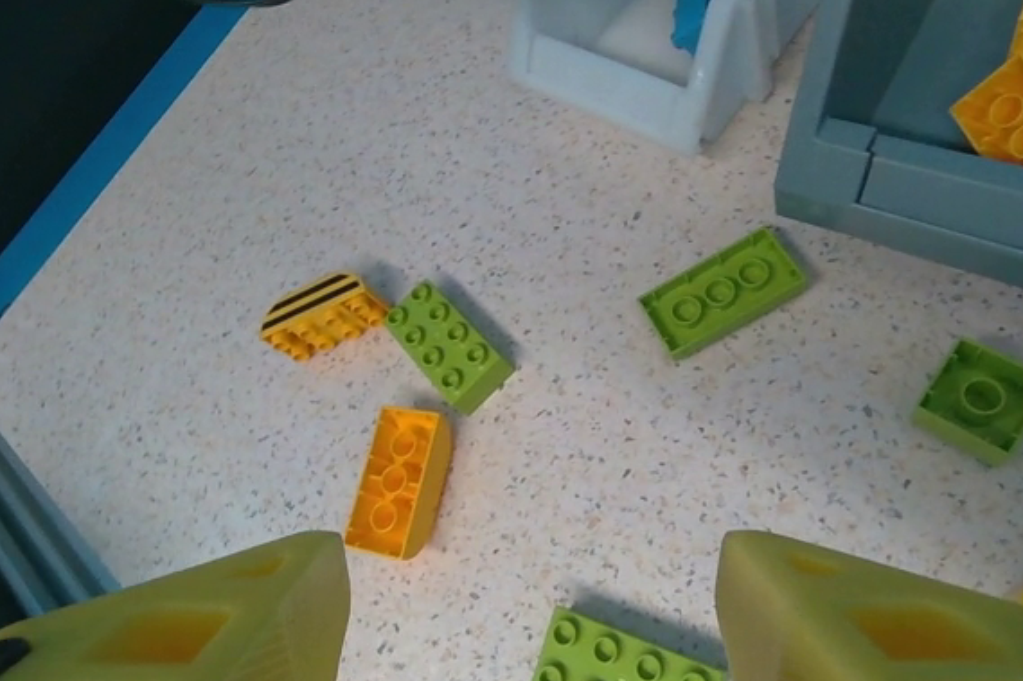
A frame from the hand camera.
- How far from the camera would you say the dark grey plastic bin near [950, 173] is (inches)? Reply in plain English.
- Seen from the camera, the dark grey plastic bin near [950, 173] lies at a depth of 9.3 in.
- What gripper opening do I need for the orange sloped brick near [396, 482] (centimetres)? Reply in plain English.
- To grasp the orange sloped brick near [396, 482], the gripper must open about 3.7 cm.
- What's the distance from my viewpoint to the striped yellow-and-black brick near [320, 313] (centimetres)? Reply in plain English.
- Measured from the camera, the striped yellow-and-black brick near [320, 313] is 35.2 cm away.
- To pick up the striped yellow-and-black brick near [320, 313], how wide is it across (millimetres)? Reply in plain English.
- The real width of the striped yellow-and-black brick near [320, 313] is roughly 35 mm.
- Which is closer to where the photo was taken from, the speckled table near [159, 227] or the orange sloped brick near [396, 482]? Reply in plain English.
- In this photo, of the speckled table near [159, 227] and the orange sloped brick near [396, 482], the one closer to the camera is the orange sloped brick.
